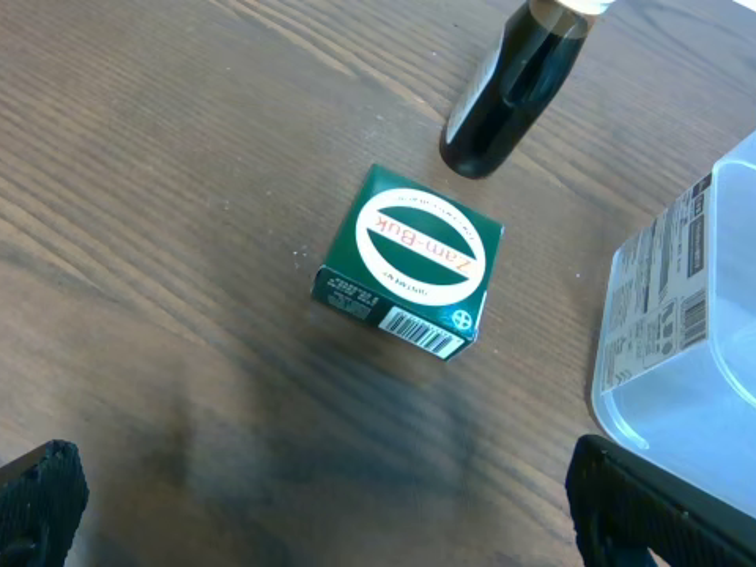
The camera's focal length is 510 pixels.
<question>Relative to the small bottle, is the green square box at column 407, row 270 on the left or the right in the image?</question>
<answer>left</answer>
<question>To get the small bottle onto the green square box at column 407, row 270, is the required image direction down or up?</question>
<answer>down</answer>
<question>Left or right: which way does the green square box at column 407, row 270 travel to reach the container at column 704, row 370 in this shot?</question>
<answer>right</answer>
<question>which way does the container at column 704, row 370 move in the image to get to the small bottle, up or down?</question>
<answer>up</answer>
